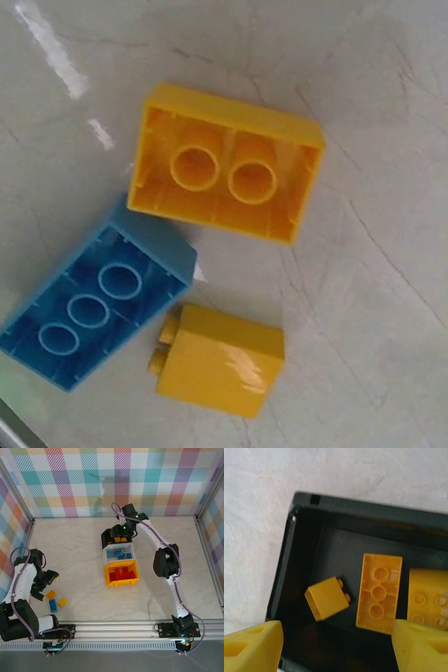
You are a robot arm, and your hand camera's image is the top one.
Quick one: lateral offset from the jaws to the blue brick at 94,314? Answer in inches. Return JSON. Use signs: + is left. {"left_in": 2.1}
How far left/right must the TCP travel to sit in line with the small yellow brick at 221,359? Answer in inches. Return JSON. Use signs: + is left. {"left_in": 0.5}
